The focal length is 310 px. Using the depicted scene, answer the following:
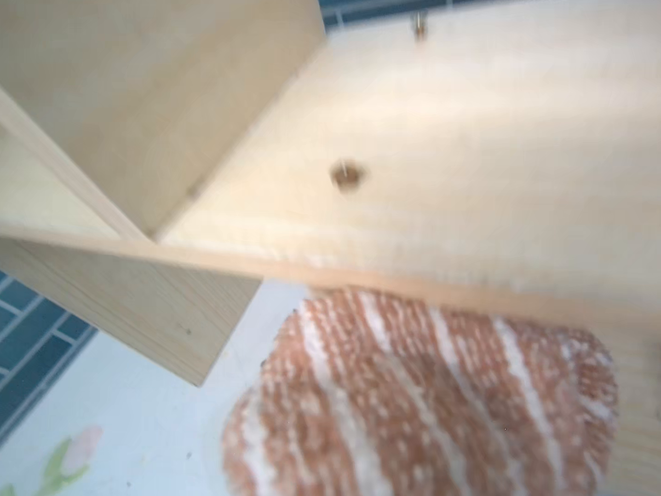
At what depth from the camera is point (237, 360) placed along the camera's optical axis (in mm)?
369

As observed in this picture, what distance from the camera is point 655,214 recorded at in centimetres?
5.5

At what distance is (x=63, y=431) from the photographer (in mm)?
388

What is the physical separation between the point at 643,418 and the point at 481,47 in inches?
6.79

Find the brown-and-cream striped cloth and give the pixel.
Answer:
(423, 405)

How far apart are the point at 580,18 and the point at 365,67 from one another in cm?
8.6

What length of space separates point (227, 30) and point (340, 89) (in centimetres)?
4.4

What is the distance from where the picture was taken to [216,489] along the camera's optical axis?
0.953 ft

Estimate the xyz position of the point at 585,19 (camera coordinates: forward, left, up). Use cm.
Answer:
(11.2, -9.9, 8.3)

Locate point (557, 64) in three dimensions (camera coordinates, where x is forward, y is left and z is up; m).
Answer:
(0.100, -0.078, 0.059)

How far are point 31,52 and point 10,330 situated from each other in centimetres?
55.5

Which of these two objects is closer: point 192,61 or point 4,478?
point 192,61

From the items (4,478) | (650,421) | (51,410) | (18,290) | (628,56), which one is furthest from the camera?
(18,290)

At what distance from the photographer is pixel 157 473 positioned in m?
0.319

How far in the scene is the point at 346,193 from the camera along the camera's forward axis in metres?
0.090

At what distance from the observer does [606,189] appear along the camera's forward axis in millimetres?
64

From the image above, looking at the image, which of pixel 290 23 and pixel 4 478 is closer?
pixel 290 23

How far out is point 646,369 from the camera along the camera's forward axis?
0.447ft
